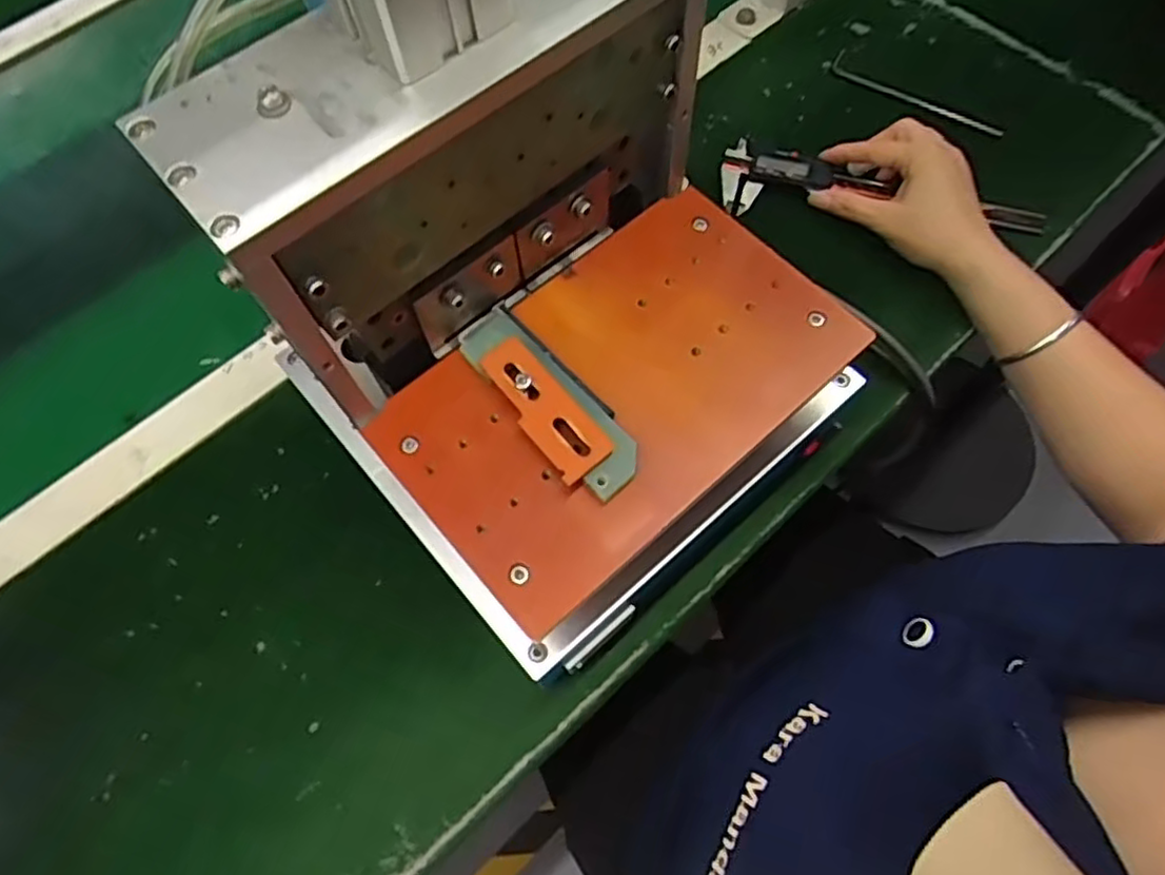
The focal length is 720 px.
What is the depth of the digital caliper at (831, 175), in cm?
52.9
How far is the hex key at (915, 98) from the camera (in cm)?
57.8
